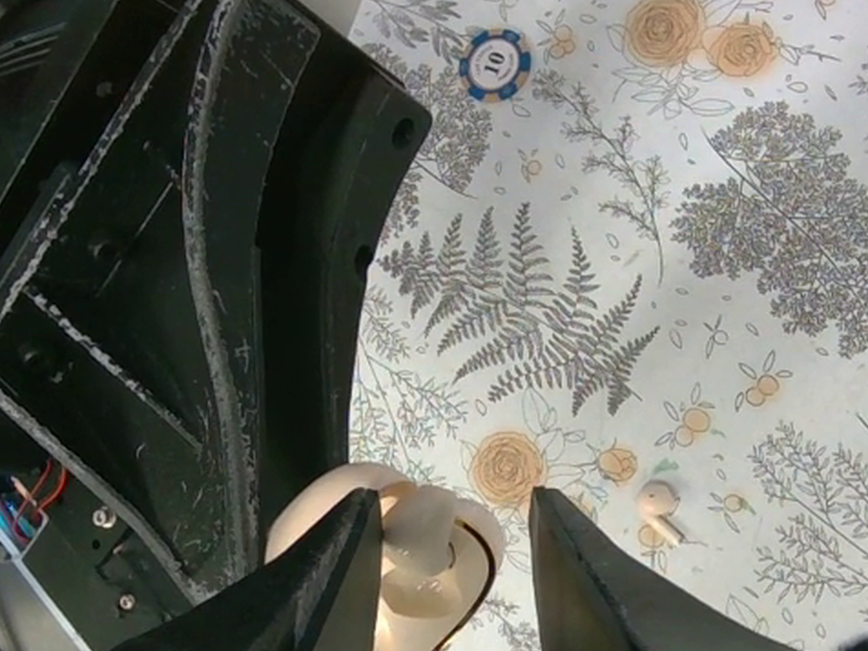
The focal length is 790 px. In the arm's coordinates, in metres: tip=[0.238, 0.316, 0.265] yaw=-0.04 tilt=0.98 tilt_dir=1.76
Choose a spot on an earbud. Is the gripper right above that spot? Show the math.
Earbud: pixel (659, 500)
Where the gripper would land: (479, 497)
Offset right in the image ≈ 0.013 m
Offset up in the image ≈ -0.014 m
Image right, in the arm's axes = (cos(yaw), sin(yaw)) = (cos(-0.04), sin(-0.04)) = (0.999, -0.040)
Image up, in the arm's axes = (-sin(yaw), cos(yaw)) = (0.040, 0.999)
Move = offset right × image right + offset up × image up = 0.013 × (0.999, -0.040) + (-0.014) × (0.040, 0.999) = (0.012, -0.015) m
New position = tip + move = (0.238, 0.316) + (0.012, -0.015) = (0.250, 0.301) m
Length of the move = √(0.012² + (-0.015)²) = 0.019 m
Lined up (within 0.02 m)? 0.019 < 0.02, so yes
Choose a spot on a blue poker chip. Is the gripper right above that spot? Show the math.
Blue poker chip: pixel (498, 59)
Where the gripper would land: (479, 497)
Offset right in the image ≈ -0.066 m, after correcting for the viewing angle (in raw pixels, the point is right of the landing spot)
Offset up in the image ≈ 0.223 m
Image right, in the arm's axes = (cos(yaw), sin(yaw)) = (cos(-0.04), sin(-0.04)) = (0.999, -0.040)
Image up, in the arm's axes = (-sin(yaw), cos(yaw)) = (0.040, 0.999)
Move = offset right × image right + offset up × image up = -0.066 × (0.999, -0.040) + 0.223 × (0.040, 0.999) = (-0.057, 0.225) m
New position = tip + move = (0.238, 0.316) + (-0.057, 0.225) = (0.181, 0.541) m
Length of the move = √((-0.057)² + 0.225²) = 0.232 m
Lined up (within 0.02 m)? 0.232 ≥ 0.02, so no
